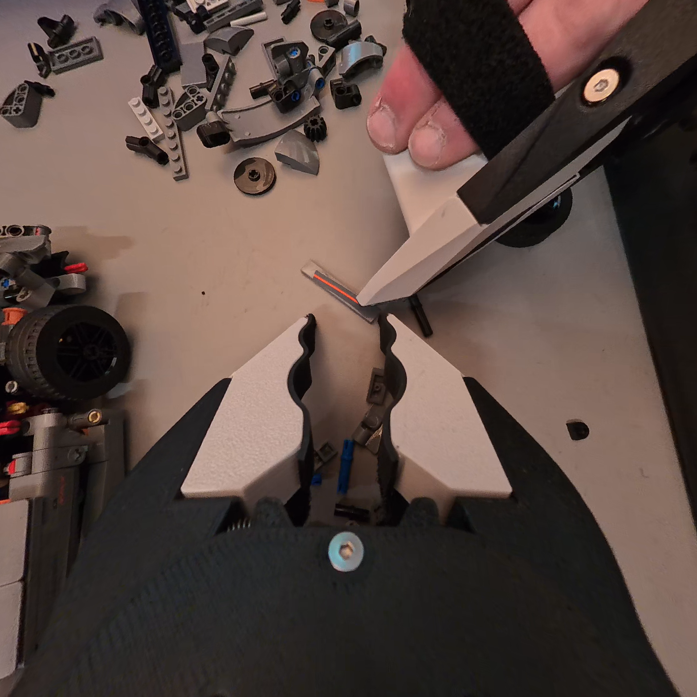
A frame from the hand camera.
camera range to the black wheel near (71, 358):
12.6 centimetres
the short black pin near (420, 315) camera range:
14.9 centimetres
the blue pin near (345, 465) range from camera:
13.7 centimetres
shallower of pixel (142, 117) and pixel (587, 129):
pixel (587, 129)
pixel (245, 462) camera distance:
6.8 centimetres
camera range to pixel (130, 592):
4.7 centimetres
